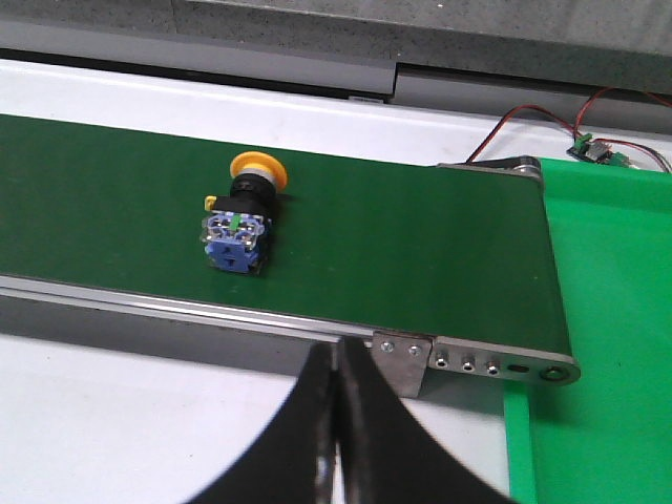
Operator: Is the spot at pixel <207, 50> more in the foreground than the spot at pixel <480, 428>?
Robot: no
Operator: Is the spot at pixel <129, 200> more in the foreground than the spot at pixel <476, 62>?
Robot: yes
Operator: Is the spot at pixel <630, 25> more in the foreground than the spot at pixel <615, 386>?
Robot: no
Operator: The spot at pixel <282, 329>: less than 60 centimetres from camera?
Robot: yes
